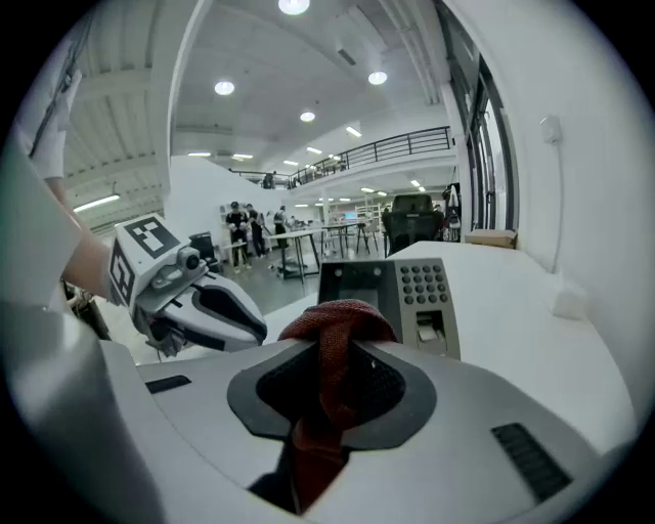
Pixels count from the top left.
Next: the surface at 233,275 or the surface at 250,137, which is closer to the camera? Return JSON.
=> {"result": "surface at 233,275"}
Next: the surface at 314,216 or the surface at 276,372, which is closer to the camera? Return JSON.
=> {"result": "surface at 276,372"}
Next: the surface at 346,175 or the surface at 212,254, which is closer to the camera? Return JSON.
=> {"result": "surface at 212,254"}
From this vantage point, how far off is the surface at 290,277? (in feet) Return JSON.
=> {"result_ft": 9}
